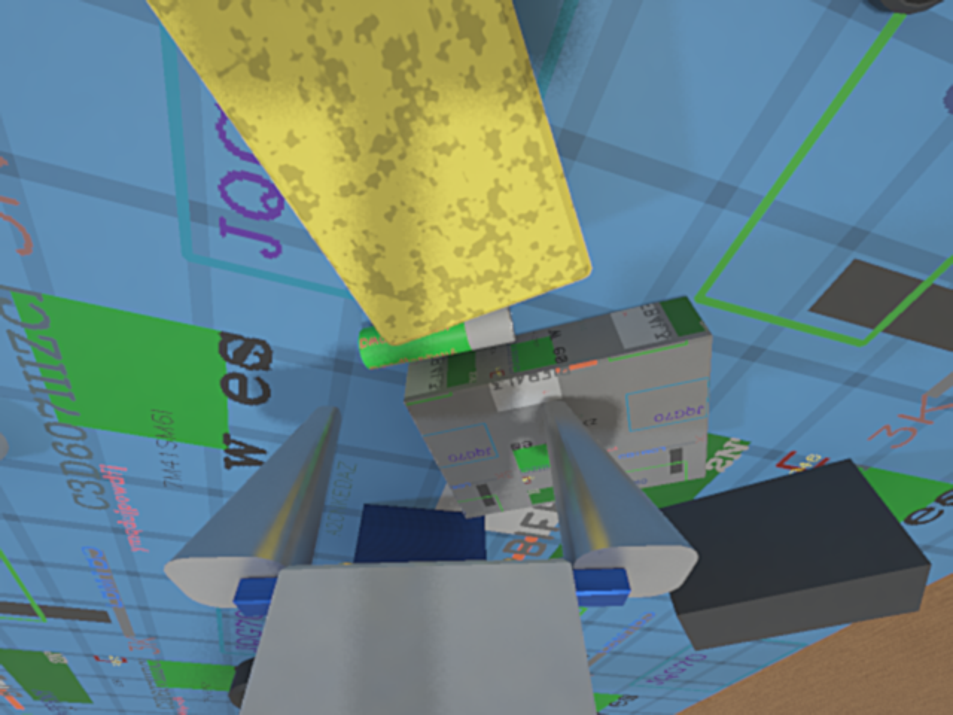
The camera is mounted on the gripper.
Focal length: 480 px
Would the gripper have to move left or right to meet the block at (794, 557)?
right
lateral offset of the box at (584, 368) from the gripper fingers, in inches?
right: 1.8 inches
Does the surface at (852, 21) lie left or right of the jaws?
right
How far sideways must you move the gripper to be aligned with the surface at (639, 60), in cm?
right: 5.1 centimeters
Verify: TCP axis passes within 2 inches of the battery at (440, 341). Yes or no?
yes
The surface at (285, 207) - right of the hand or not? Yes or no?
no
